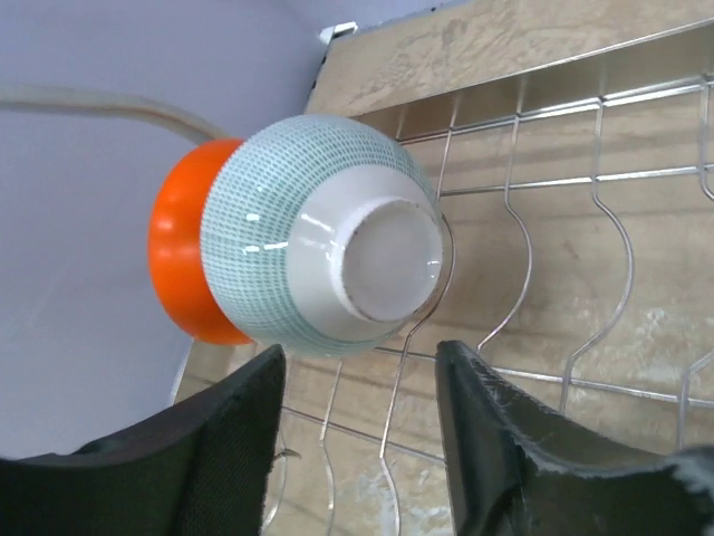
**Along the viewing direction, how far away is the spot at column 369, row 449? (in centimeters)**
Roughly 27.5 centimeters.

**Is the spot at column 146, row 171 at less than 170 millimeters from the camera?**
no

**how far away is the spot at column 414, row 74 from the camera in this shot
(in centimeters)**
The depth is 36.9 centimeters.

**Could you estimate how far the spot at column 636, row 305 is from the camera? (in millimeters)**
204 millimeters.

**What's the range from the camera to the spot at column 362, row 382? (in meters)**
Looks like 0.296 meters.

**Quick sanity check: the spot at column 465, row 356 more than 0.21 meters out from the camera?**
no

